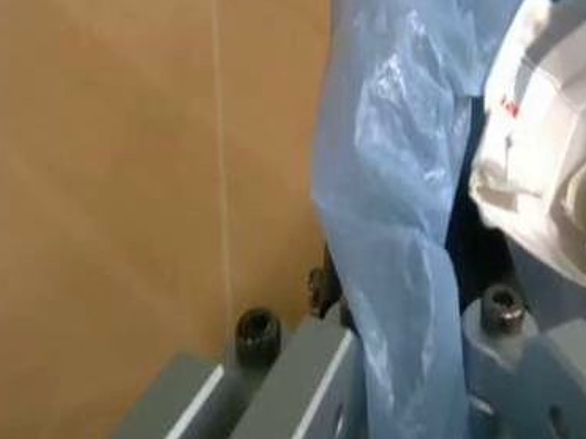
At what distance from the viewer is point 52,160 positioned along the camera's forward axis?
56.3 centimetres

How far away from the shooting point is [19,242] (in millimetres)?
530

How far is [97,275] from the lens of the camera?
0.513m

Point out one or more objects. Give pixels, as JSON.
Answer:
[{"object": "light-blue bag", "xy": [403, 223]}]

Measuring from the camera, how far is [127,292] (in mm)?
505

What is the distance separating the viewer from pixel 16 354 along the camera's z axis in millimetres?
490

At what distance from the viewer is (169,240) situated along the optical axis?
1.713 ft

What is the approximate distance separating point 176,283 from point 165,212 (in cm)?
6.1

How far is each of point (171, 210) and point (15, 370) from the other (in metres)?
0.166

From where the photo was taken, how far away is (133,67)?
607 millimetres

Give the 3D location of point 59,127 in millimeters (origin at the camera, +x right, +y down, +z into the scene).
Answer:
(-247, -75, 579)

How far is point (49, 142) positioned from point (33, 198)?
50 millimetres

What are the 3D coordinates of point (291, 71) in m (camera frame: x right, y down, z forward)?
(0.000, -0.129, 0.595)

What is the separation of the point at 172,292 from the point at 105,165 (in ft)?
0.449

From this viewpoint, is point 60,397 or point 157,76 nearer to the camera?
point 60,397

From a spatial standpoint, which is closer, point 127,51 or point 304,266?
point 304,266

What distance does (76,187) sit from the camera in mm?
550

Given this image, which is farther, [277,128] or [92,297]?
[277,128]
